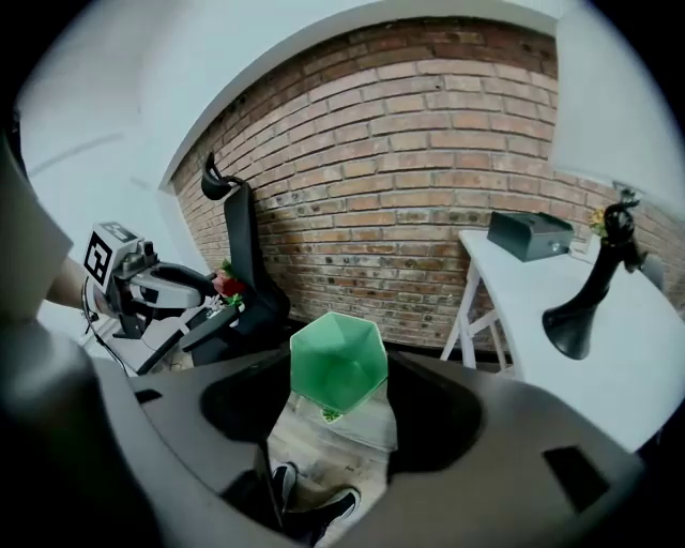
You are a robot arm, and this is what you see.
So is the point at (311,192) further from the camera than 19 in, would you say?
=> yes
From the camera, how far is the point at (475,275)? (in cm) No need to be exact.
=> 38 cm or so.
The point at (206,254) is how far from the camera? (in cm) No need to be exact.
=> It's roughly 132 cm from the lens.
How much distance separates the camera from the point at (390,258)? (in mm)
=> About 624 mm from the camera.
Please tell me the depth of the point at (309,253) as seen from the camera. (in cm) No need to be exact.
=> 77 cm.
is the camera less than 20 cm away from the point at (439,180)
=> no
